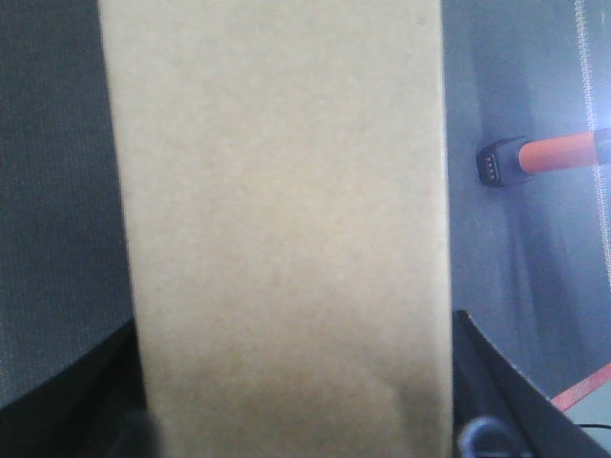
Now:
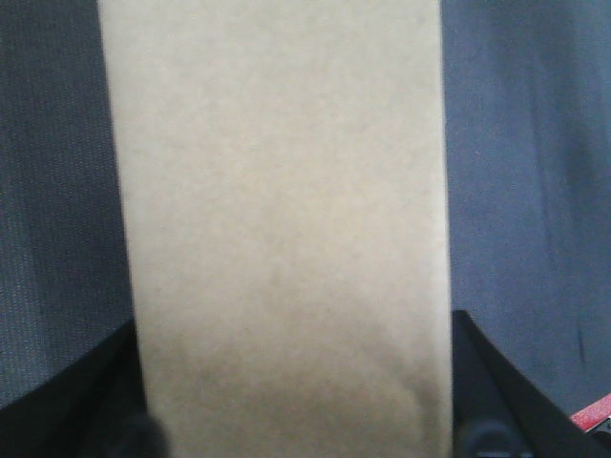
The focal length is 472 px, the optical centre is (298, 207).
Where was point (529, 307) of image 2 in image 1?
hidden
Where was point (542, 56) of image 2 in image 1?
[478, 79]
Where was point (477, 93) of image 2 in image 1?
hidden
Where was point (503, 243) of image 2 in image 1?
hidden
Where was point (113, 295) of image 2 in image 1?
[46, 311]
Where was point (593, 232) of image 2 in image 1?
[527, 244]
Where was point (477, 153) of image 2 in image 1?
hidden
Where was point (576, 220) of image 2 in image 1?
[510, 234]
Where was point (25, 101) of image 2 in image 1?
out of view
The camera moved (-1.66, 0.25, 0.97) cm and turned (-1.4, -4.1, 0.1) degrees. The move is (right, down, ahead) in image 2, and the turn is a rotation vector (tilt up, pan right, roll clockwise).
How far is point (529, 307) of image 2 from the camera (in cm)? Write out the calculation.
Match in image 1: hidden, so can't triangulate
Depth by eye ≈ 42.7 cm
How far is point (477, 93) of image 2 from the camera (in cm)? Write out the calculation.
Match in image 1: hidden, so can't triangulate
Depth by eye ≈ 40.5 cm
